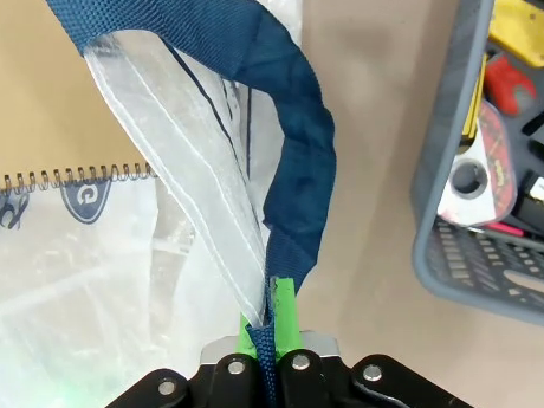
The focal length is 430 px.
Of the point at (x=234, y=348) and the point at (x=328, y=6), the shallower in depth is the point at (x=234, y=348).
In this photo, of the point at (x=73, y=1) and the point at (x=245, y=244), the more distant one is the point at (x=245, y=244).
Relative to the camera, the point at (x=399, y=193) sits at a depth of thirty-three centimetres.
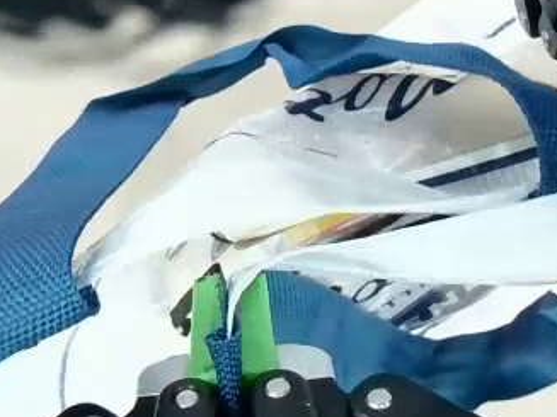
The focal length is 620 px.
Relative to the camera, the point at (x=298, y=397) sits at a depth of ten centimetres.
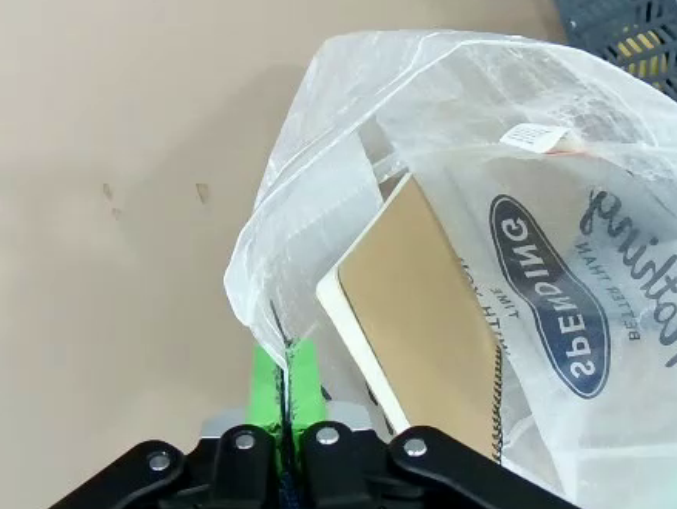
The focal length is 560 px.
Relative to the camera, the point at (x=33, y=178) sits at a depth of thirty-one centimetres.
